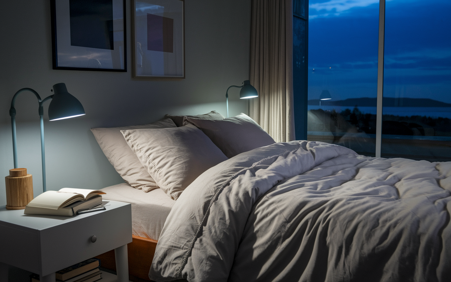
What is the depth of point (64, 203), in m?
1.660
